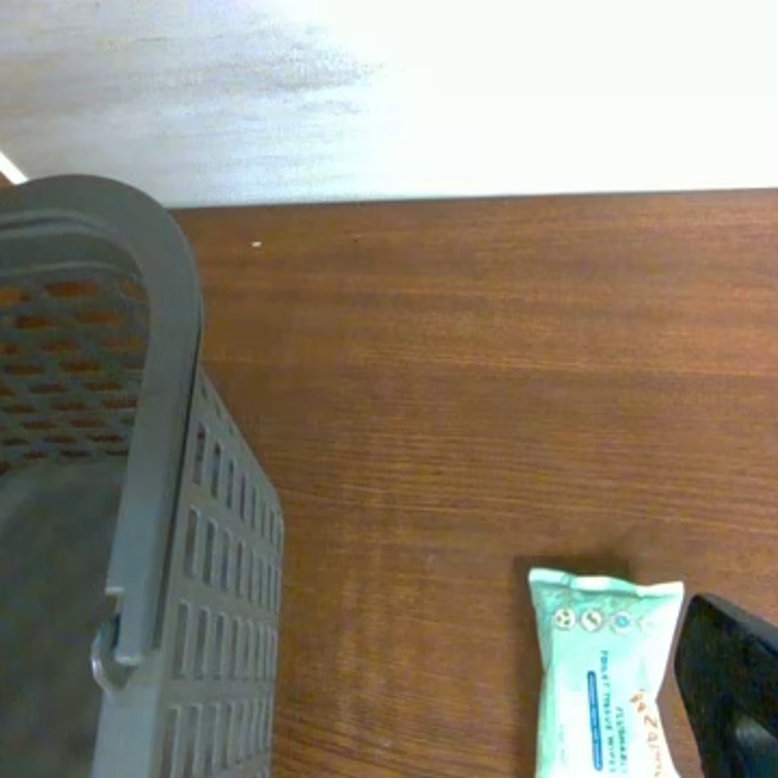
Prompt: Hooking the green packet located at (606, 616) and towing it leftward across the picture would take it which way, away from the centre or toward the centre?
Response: Toward the centre.

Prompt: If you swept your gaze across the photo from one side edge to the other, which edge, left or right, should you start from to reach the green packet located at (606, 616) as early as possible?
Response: Right.

